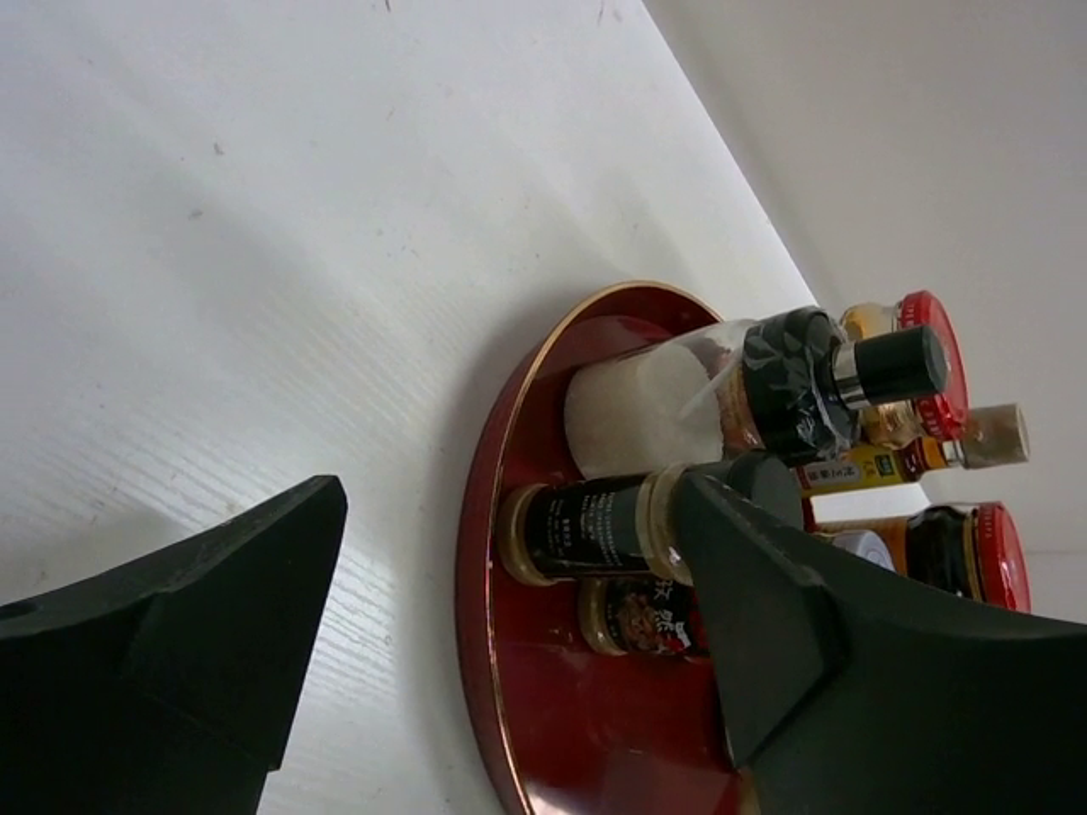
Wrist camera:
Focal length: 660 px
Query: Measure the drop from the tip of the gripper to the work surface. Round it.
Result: 8 centimeters
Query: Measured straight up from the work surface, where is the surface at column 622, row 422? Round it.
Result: 4 centimeters
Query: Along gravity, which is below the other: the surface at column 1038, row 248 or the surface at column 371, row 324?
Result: The surface at column 371, row 324
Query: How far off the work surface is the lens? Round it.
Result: 19 centimeters
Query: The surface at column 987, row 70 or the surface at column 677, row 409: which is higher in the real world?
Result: The surface at column 987, row 70
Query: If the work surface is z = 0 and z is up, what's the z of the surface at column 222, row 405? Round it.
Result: 0 centimeters
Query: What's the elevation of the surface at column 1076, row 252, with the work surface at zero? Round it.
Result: 18 centimeters
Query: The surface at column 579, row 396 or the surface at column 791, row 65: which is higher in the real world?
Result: The surface at column 791, row 65
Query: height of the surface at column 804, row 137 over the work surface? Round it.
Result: 4 centimeters
